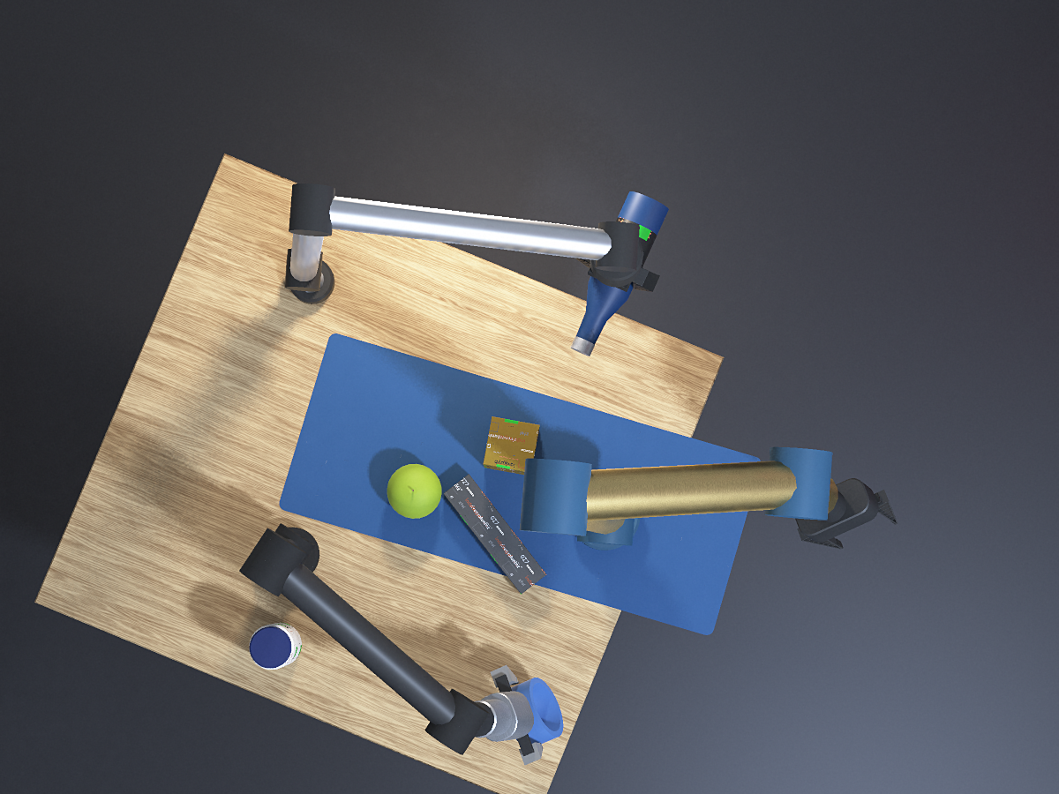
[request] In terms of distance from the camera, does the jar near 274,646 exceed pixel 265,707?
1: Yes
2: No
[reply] 2
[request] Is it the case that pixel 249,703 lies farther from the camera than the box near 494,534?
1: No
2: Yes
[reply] 2
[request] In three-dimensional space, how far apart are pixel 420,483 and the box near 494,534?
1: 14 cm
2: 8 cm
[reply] 1
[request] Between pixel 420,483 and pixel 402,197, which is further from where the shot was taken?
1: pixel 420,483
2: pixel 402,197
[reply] 2
